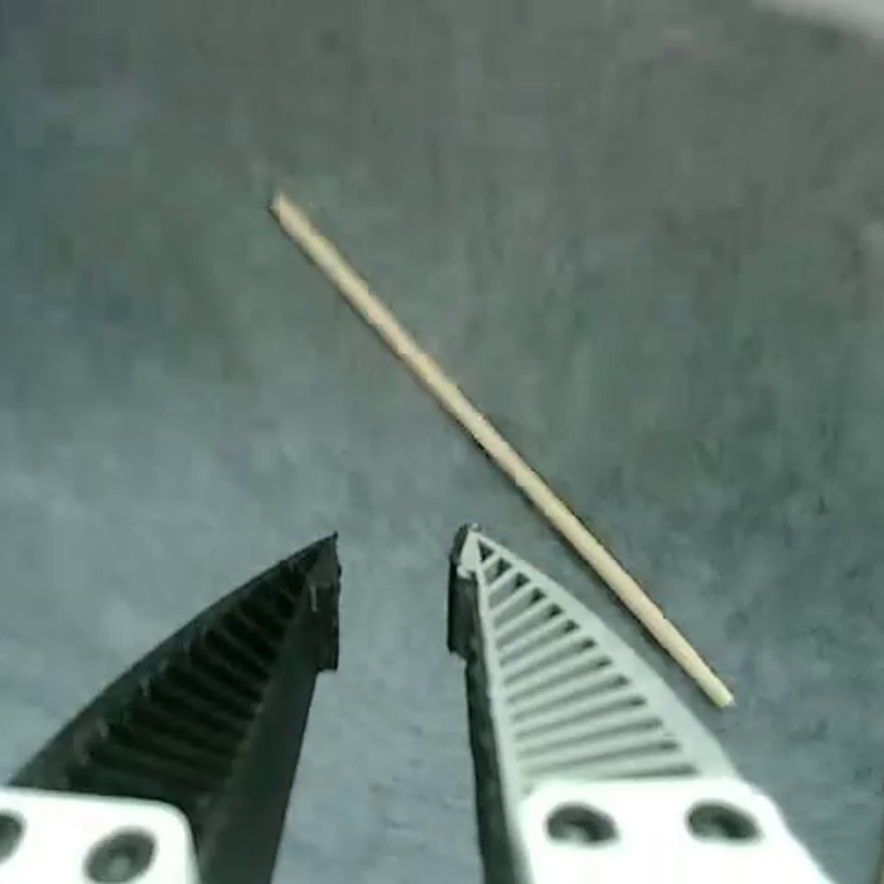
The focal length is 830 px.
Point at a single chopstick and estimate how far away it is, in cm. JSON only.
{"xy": [488, 444], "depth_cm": 23.7}
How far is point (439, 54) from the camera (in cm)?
28.4
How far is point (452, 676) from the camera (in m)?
0.222
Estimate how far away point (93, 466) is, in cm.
23.5
